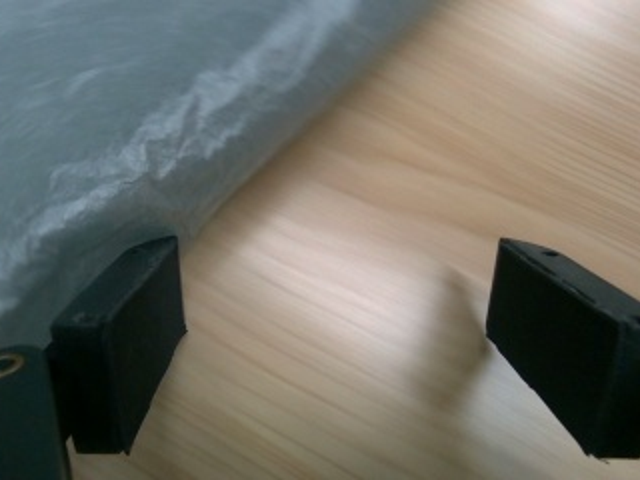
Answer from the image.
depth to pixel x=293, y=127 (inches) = 4.9
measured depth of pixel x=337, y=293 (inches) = 4.3
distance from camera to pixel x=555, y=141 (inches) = 5.2
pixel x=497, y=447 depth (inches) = 4.0
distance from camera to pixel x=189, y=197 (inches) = 3.8
